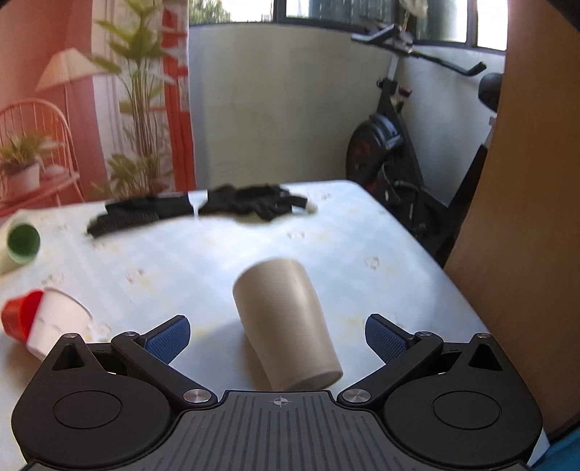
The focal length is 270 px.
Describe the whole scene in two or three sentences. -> A black two-fingered gripper reaches over a pale table with a faint pattern, facing a beige cup-like object. More cup-like objects in white, red and green are at the left, and two black fabric-like items lie toward the far side. Behind the table are leafy plants, a lamp and an exercise bike near a wall with windows.
I'd like to know how much farther pixel <233, 66> is than pixel <209, 238> from where the camera is. Answer in cm. A rough figure will do. -> 70cm
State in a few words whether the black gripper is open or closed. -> Open
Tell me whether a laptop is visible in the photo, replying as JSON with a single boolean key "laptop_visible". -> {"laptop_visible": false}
What's the as-the-crow-flies distance from the table at pixel <363, 232> to the white cup at pixel <57, 328> (cm)? A rough figure will do. -> 41cm
What depth does the camera see the beige cup at pixel <286, 322> at (cm)? A rough figure will do. -> 19cm
